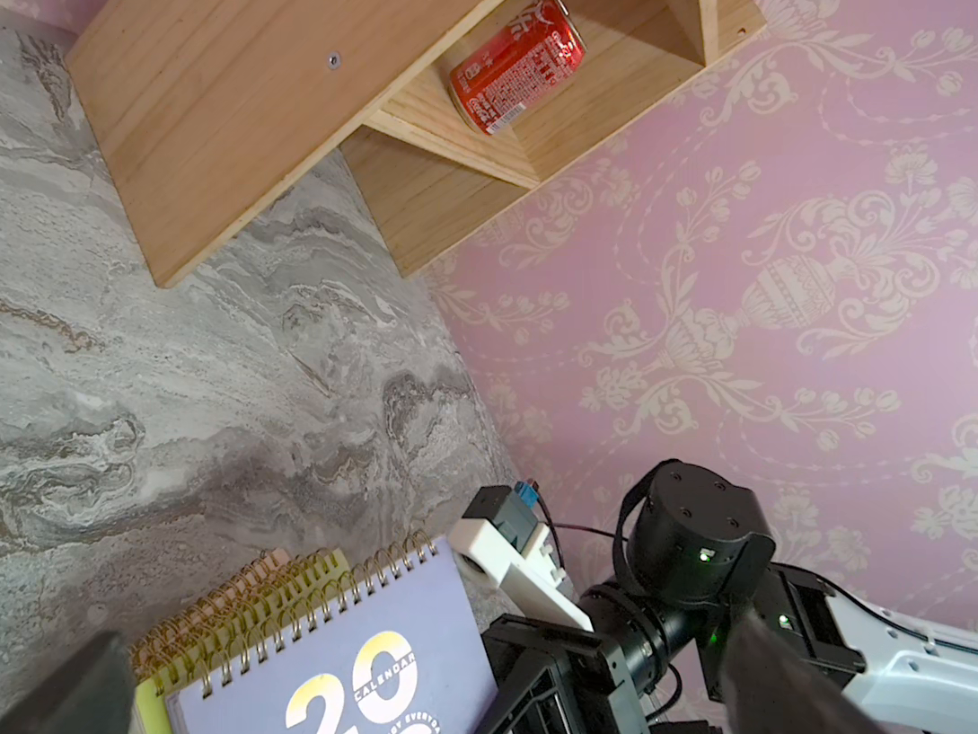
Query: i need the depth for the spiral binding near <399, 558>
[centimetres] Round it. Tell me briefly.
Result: The spiral binding near <399, 558> sits about 33 centimetres away.
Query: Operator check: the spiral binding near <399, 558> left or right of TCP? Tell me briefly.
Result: Looks like left.
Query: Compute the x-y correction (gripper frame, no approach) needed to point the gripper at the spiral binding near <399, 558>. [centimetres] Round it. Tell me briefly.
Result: Move 2 centimetres left and 17 centimetres down.
